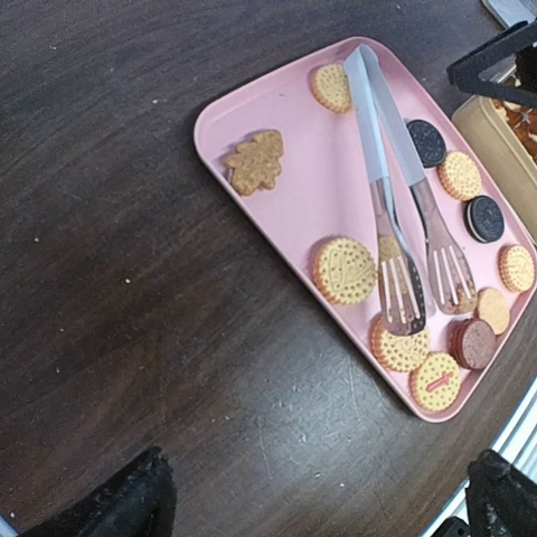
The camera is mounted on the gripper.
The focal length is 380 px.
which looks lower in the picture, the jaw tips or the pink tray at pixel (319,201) The jaw tips
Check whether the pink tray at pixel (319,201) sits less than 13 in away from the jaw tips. Yep
